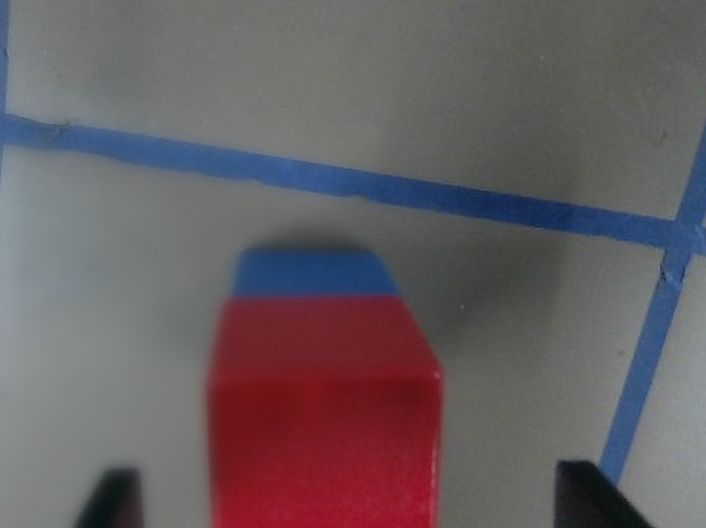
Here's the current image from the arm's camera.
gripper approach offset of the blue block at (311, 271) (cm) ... 5.9
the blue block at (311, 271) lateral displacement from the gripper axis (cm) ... left 0.7
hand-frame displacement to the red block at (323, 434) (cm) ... left 0.6, up 1.8 and back 1.4
